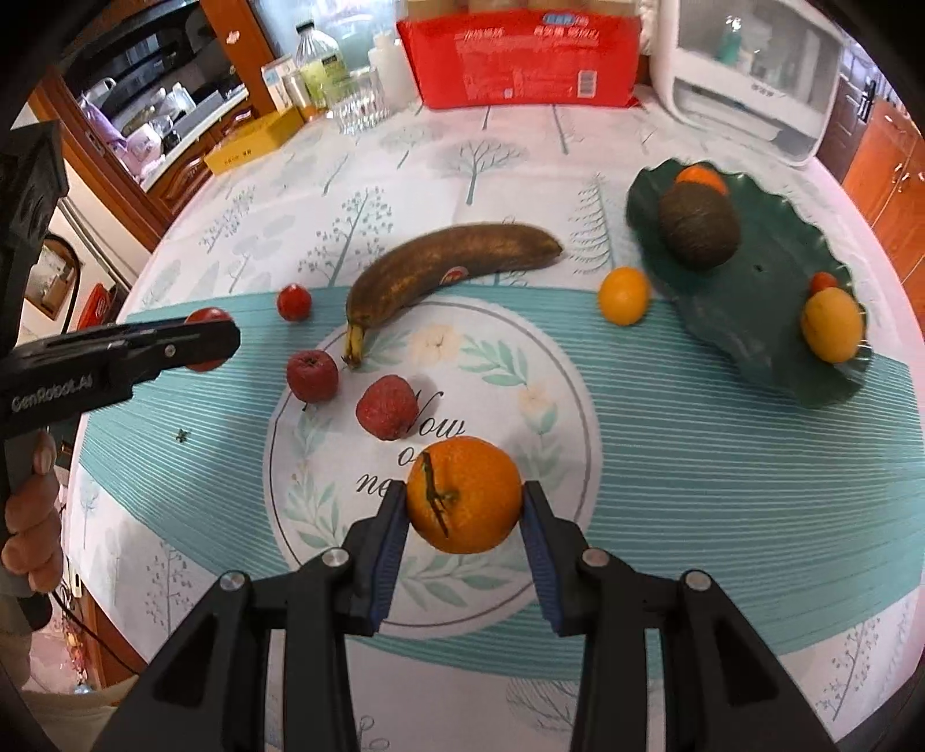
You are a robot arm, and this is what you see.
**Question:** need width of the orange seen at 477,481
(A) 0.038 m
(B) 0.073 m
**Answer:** A

